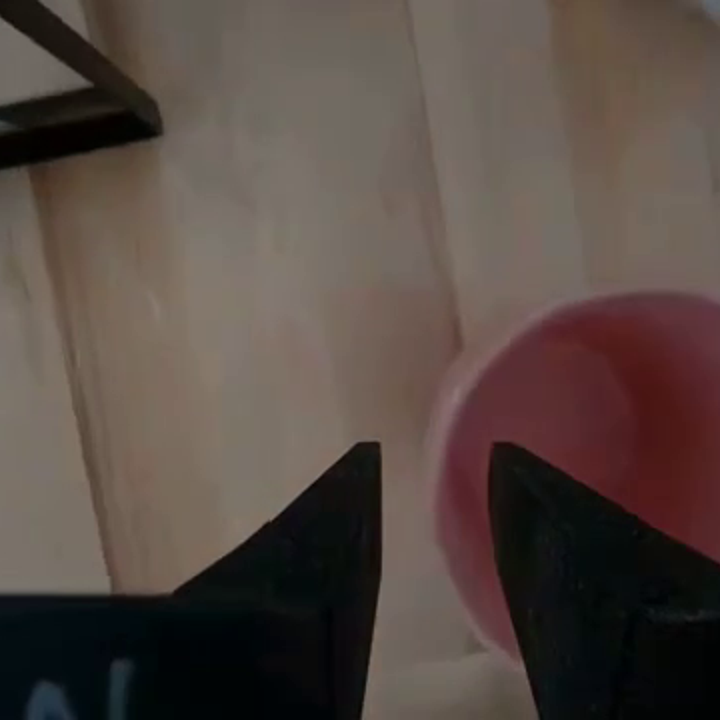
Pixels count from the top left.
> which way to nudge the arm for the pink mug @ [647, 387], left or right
Right.
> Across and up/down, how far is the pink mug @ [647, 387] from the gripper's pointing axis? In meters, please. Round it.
Right: 0.07 m / down: 0.02 m.
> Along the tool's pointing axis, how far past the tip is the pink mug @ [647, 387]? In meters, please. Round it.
~0.10 m.
